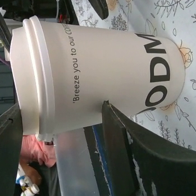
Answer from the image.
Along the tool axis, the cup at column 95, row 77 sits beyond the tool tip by 0.009 metres.
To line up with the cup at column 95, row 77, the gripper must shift right.
